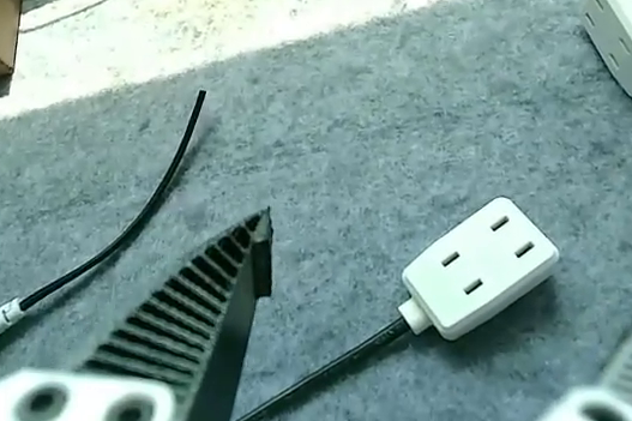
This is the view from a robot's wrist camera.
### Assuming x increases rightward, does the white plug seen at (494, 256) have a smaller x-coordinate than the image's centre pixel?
No.

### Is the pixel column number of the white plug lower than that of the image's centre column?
No.

